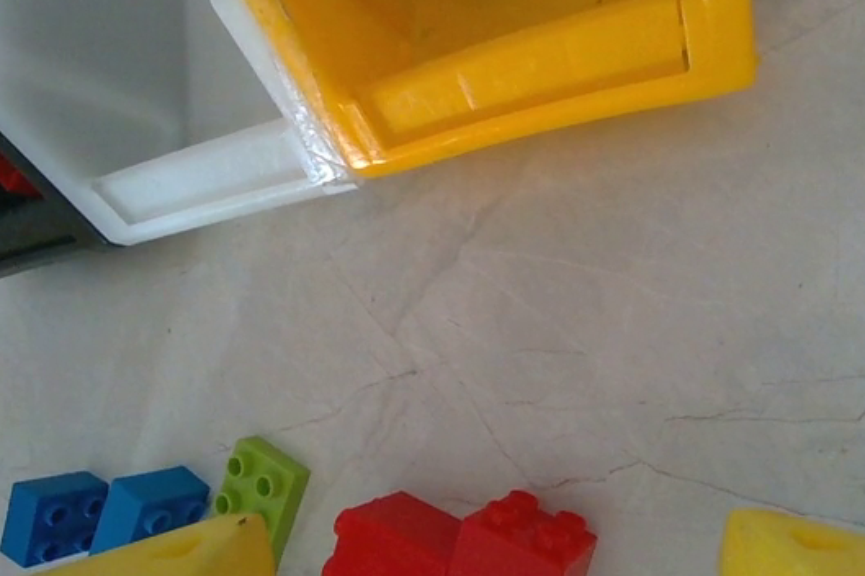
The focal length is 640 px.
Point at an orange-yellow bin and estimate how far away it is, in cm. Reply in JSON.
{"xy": [398, 30], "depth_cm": 21.9}
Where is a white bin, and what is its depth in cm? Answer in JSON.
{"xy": [115, 76], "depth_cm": 25.4}
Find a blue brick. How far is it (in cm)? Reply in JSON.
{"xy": [56, 509], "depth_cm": 27.0}
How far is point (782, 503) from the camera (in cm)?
17.3
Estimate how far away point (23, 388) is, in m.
0.330
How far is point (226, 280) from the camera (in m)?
0.270
